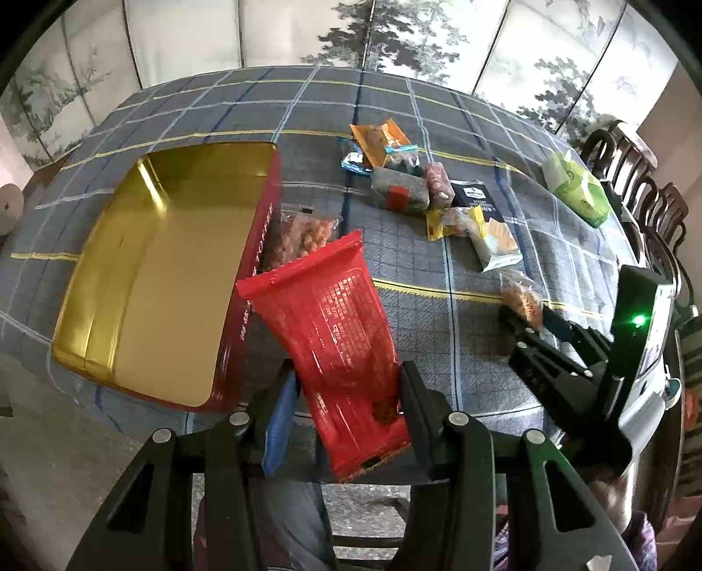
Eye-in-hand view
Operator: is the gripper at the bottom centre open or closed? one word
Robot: open
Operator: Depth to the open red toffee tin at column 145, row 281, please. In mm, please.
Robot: ~200 millimeters
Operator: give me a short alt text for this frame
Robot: Robot grippers sorting snack packets on a table
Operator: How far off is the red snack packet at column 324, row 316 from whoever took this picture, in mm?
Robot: ~110 millimeters
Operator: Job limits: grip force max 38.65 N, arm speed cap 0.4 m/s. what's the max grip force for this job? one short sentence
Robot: The max grip force is 38.65 N.
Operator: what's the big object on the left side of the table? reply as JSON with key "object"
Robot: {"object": "open box with a gold interior and red outside"}
